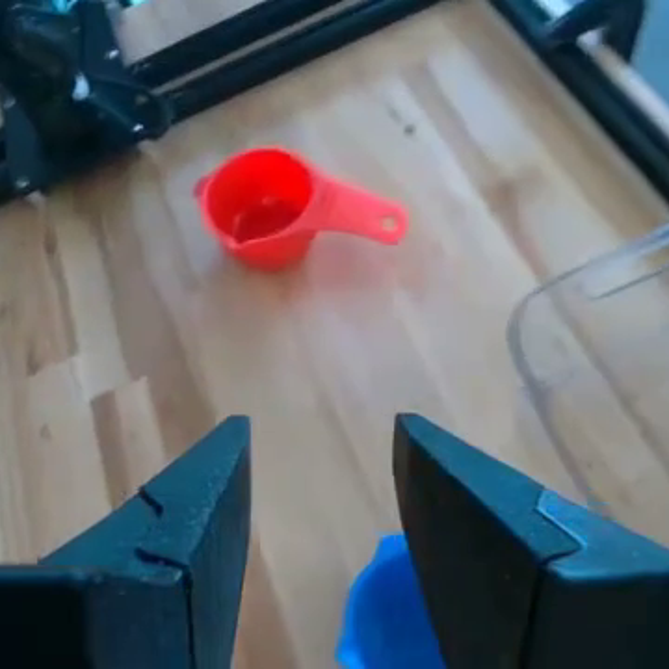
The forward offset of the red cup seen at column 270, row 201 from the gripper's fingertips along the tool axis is 35.6 cm.
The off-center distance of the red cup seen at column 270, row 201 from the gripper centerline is 1.2 cm to the left.
